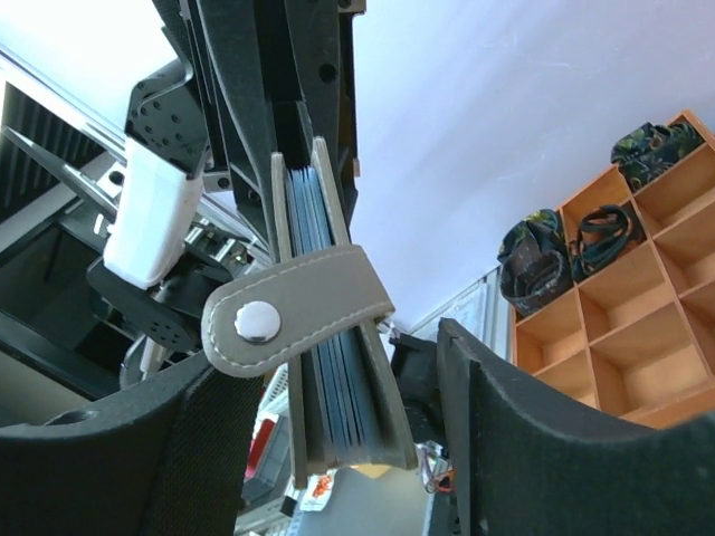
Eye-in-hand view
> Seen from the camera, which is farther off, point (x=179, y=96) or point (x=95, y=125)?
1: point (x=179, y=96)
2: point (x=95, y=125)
2
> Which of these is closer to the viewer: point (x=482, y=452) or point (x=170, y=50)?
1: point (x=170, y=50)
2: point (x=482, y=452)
2
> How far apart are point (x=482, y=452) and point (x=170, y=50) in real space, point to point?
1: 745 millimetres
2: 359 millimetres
1
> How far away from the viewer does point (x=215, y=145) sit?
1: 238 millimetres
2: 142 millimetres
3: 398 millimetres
1
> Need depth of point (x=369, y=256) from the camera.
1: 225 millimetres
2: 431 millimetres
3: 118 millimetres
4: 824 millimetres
4
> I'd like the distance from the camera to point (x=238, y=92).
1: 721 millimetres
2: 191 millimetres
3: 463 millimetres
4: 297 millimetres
2
